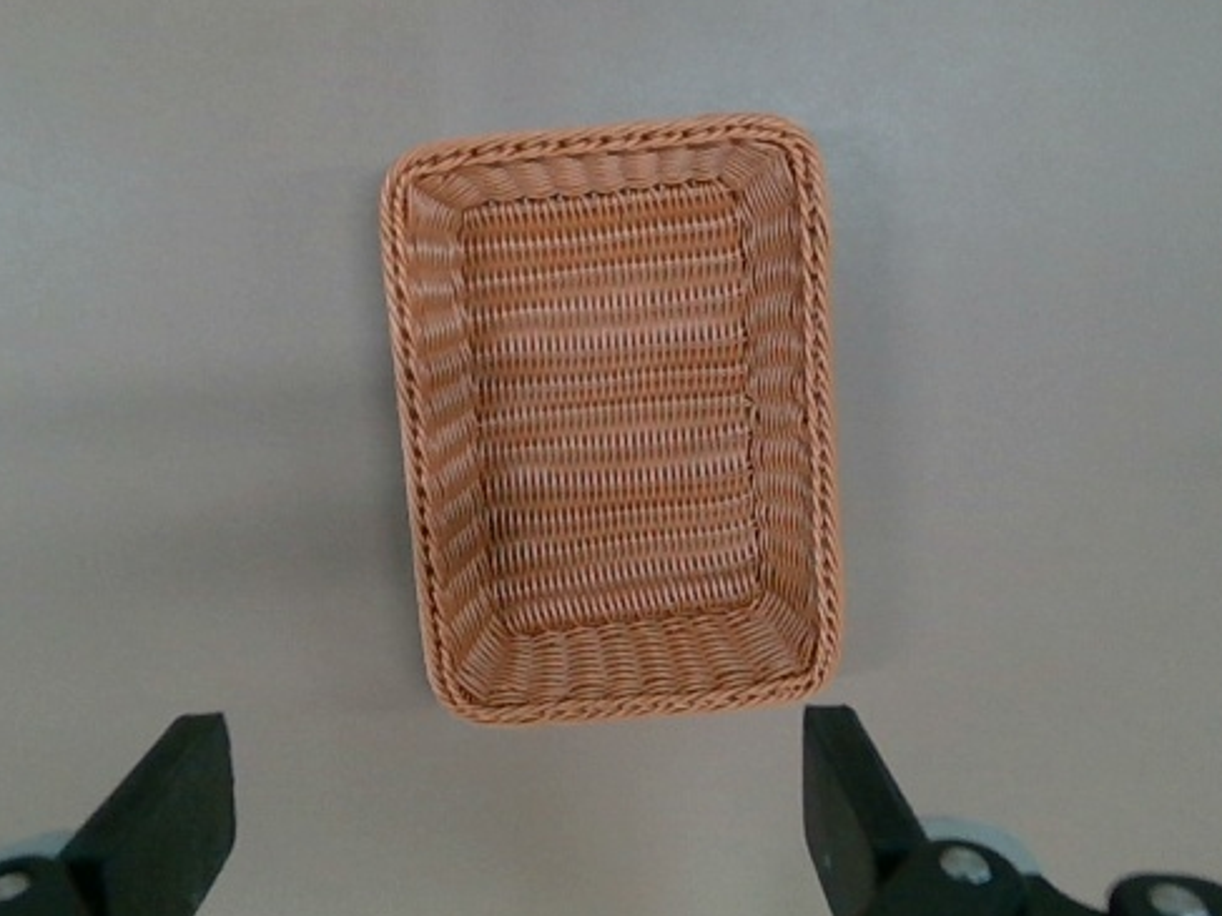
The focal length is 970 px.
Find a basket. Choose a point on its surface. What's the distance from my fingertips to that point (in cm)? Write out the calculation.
Where the fingertips would meet: pixel (519, 726), depth ≈ 16.4 cm
Basket: pixel (608, 292), depth ≈ 59.1 cm
Forward = object depth - fingertip depth = 59.1 - 16.4 = 42.7 cm
Right of the fingertips ≈ 2.6 cm
Down from the fingertips ≈ -10.9 cm
Distance = √(forward² + right² + down²) = √(42.7² + 2.6² + (-10.9)²) = 44.1 cm
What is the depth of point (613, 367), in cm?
59.8
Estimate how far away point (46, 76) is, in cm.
58.4
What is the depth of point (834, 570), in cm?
56.2
